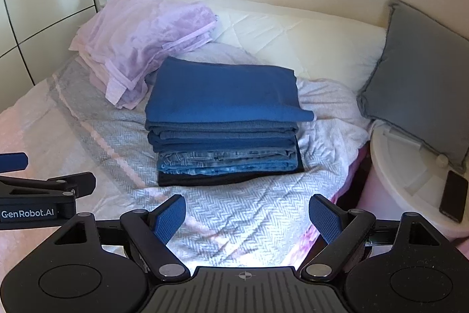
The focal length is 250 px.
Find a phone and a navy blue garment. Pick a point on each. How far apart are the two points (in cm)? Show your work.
Phone: at (455, 192), depth ≈ 48.0 cm
Navy blue garment: at (190, 90), depth ≈ 50.2 cm
Gap across the image ≈ 70.4 cm
Depth gap = 50.2 - 48.0 = 2.2 cm
Distance = √(gap across the image² + depth gap²) = √(70.4² + 2.2²) = 70.4 cm
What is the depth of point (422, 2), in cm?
56.7
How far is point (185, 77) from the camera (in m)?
0.536
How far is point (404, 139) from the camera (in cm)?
64.3
